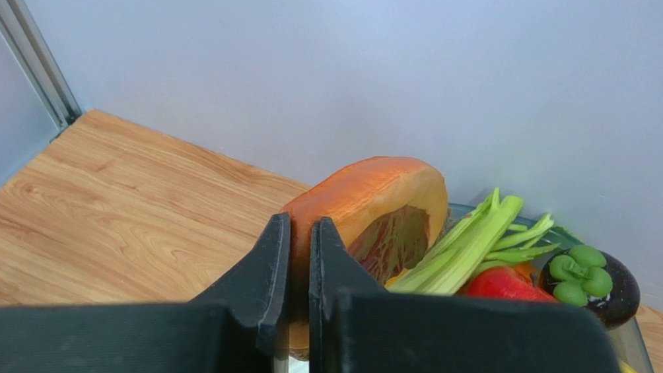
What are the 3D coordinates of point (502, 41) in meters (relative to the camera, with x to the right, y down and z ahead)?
(0.122, -0.104, 0.313)

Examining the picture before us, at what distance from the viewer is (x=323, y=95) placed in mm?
415

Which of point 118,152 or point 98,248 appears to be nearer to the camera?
point 98,248

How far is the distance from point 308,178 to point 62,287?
0.295 m

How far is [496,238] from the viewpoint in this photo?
350 millimetres

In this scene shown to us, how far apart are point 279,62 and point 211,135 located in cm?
17.7

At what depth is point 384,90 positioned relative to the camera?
382 millimetres

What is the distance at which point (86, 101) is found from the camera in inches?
23.44

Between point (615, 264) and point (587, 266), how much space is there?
22mm

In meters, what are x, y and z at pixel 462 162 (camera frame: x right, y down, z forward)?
(0.122, -0.023, 0.409)

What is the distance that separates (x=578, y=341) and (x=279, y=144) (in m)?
0.471

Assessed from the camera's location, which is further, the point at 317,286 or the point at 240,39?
the point at 240,39

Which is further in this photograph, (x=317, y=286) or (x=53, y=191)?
(x=53, y=191)

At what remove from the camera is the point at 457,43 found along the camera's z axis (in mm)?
327

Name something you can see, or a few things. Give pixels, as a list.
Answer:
- orange wedge (373, 202)

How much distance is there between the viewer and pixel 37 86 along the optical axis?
1.841 feet

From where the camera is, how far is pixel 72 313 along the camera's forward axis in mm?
33

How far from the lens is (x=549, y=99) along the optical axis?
13.05 inches
